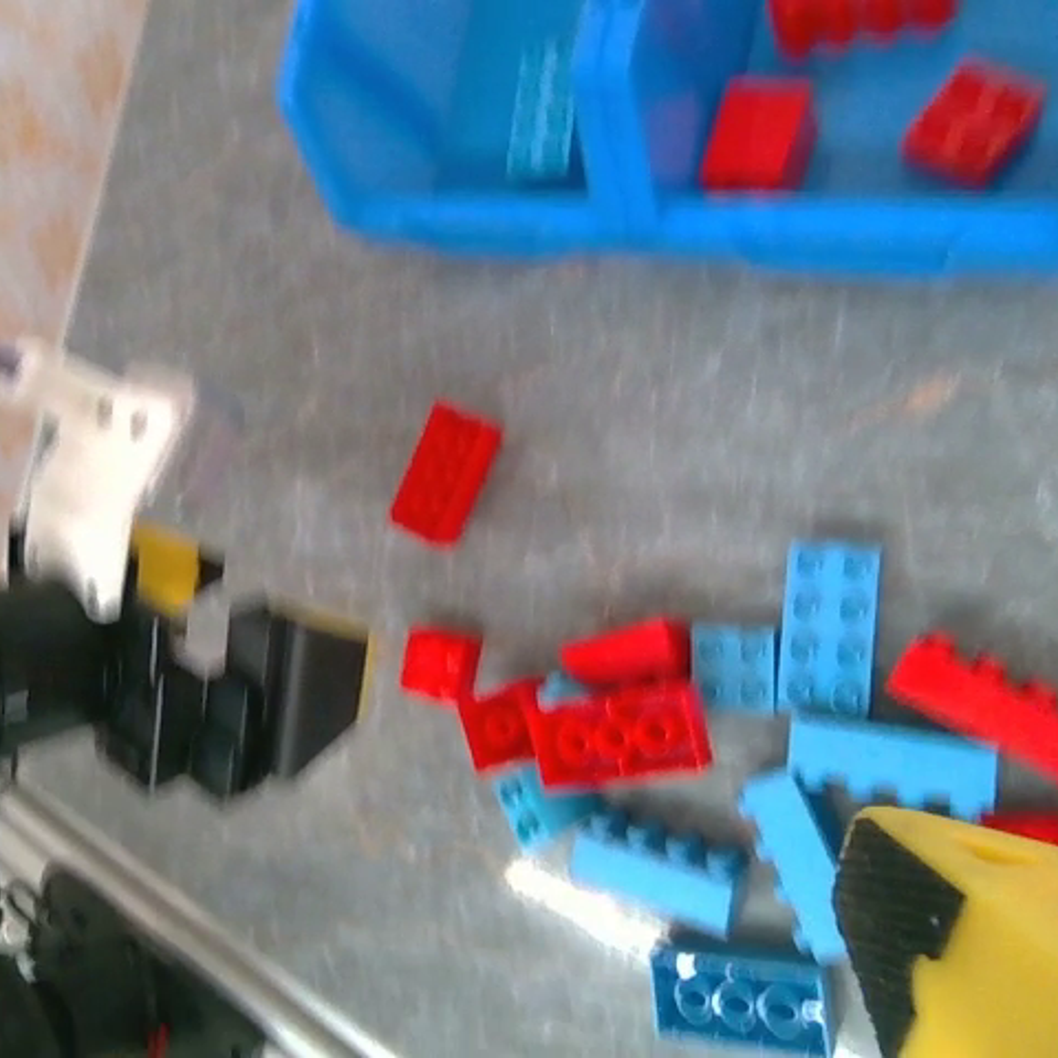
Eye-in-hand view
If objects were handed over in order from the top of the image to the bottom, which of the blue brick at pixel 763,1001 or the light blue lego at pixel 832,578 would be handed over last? the blue brick
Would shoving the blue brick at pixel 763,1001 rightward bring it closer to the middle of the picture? no
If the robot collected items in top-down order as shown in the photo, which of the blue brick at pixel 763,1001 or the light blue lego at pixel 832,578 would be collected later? the blue brick
